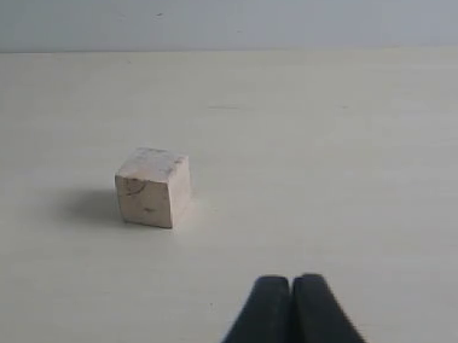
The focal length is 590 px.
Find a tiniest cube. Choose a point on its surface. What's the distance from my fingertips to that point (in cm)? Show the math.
Where the fingertips would meet: at (290, 325), depth ≈ 12.0 cm
Tiniest cube: at (151, 187), depth ≈ 40.0 cm
Forward = object depth − fingertip depth = 40.0 − 12.0 = 28.0 cm
Right of the fingertips ≈ -9.0 cm
Down from the fingertips ≈ -1.4 cm
Straight-line distance = √(forward² + right² + down²) = √(28.0² + (-9.0)² + (-1.4)²) = 29.4 cm
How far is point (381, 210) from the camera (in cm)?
43.0
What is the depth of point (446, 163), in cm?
48.1
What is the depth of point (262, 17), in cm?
65.1
